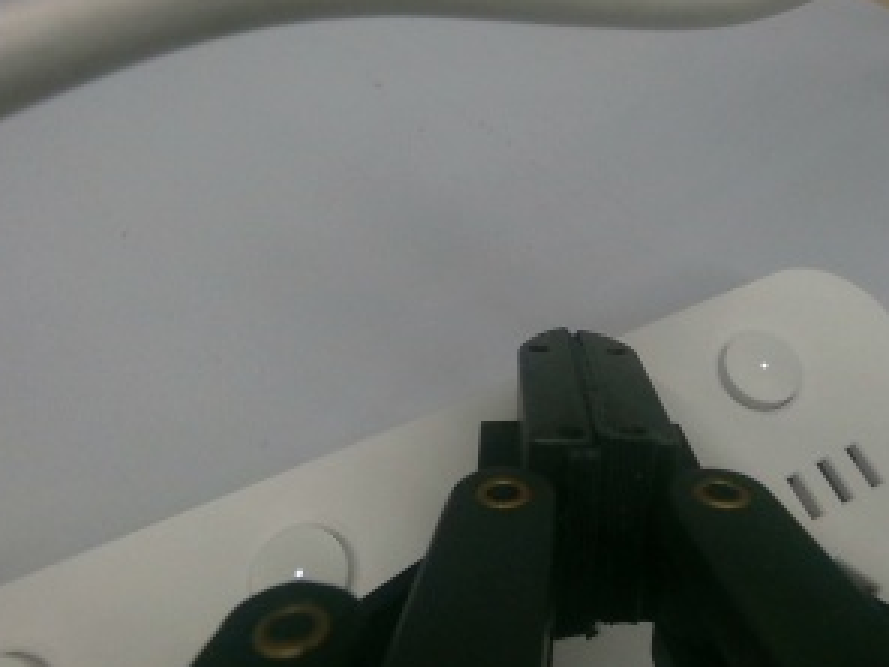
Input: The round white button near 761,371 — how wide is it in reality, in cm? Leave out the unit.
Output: 1.4
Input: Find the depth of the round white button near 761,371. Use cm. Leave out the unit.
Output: 11.9
